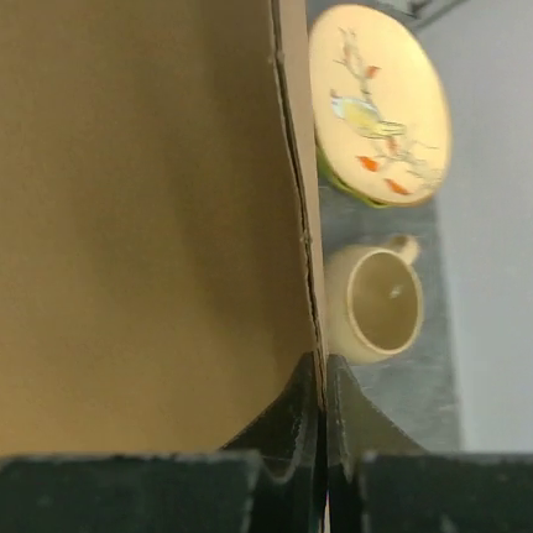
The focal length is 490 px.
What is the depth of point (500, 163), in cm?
55.4
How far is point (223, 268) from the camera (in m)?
0.170
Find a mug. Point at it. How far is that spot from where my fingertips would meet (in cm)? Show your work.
Where the fingertips would meet: pixel (324, 365), depth ~ 14.9 cm
Mug: pixel (375, 293), depth ~ 43.0 cm
Forward = object depth - fingertip depth = 43.0 - 14.9 = 28.1 cm
Right of the fingertips ~ 4.1 cm
Down from the fingertips ~ -2.5 cm
Distance = sqrt(forward**2 + right**2 + down**2) = sqrt(28.1**2 + 4.1**2 + (-2.5)**2) = 28.5 cm
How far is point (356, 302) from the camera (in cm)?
43.9
